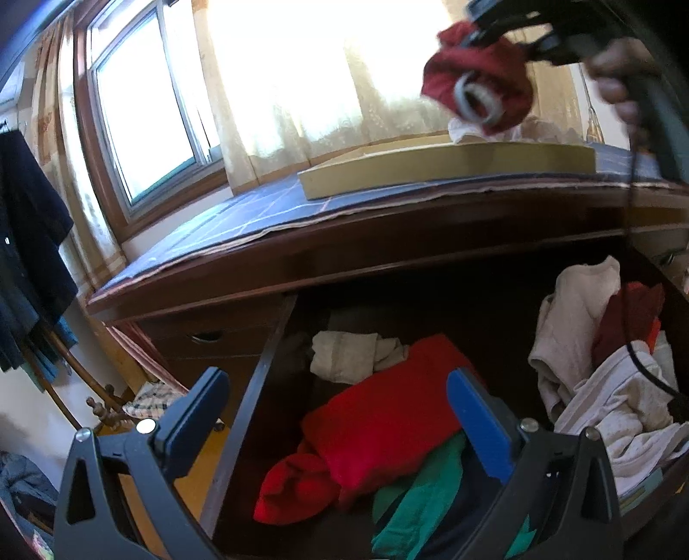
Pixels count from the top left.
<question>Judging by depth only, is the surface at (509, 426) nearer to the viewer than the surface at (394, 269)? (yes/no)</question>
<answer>yes</answer>
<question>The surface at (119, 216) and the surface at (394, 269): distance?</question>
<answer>1.392 m</answer>
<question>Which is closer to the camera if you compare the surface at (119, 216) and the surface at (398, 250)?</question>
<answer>the surface at (398, 250)</answer>
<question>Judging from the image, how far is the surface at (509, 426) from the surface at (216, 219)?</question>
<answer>0.456 m</answer>
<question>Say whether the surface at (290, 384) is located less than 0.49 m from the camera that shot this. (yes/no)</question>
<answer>yes</answer>
